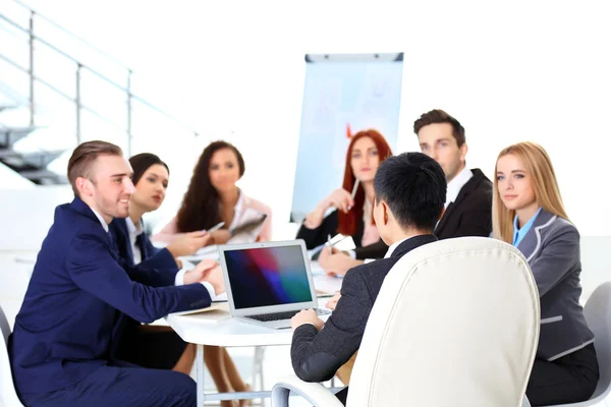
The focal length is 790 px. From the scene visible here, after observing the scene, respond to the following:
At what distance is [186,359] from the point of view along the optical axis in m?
3.51

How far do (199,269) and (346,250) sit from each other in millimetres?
1313

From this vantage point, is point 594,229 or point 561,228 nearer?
point 561,228

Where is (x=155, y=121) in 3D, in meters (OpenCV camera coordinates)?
(-1.38, -0.75, 7.23)

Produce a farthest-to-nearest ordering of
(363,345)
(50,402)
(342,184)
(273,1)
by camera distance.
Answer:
(273,1), (342,184), (50,402), (363,345)

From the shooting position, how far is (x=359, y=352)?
1.59 metres

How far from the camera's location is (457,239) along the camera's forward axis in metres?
1.56

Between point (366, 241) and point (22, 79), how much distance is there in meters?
4.34

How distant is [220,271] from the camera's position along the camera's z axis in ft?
8.83

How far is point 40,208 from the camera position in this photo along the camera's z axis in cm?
767

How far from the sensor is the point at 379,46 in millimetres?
6848

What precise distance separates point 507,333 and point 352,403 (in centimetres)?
35

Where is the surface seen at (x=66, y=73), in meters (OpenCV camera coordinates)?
(-2.23, -1.21, 7.34)

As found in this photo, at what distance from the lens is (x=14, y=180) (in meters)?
7.81

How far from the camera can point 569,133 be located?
707 cm

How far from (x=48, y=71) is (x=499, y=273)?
21.4 feet

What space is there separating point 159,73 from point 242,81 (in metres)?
0.82

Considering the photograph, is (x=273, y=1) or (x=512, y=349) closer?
(x=512, y=349)

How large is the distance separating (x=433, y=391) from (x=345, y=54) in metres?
4.02

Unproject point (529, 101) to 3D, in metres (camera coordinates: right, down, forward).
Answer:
(2.00, -0.92, 7.04)

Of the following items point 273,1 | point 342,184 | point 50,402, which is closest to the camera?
point 50,402

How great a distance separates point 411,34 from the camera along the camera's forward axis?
690 centimetres

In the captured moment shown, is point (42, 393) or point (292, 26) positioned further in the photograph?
point (292, 26)
